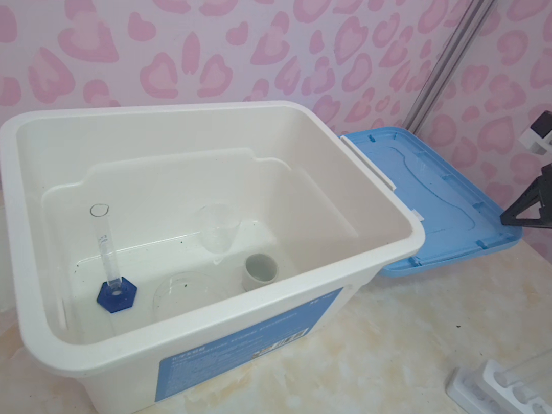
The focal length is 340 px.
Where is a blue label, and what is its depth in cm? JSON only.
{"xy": [190, 367], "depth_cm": 28.5}
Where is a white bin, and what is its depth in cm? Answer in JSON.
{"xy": [153, 161], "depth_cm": 37.8}
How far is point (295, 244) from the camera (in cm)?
47.3
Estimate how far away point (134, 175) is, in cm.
37.5
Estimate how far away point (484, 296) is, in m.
0.539
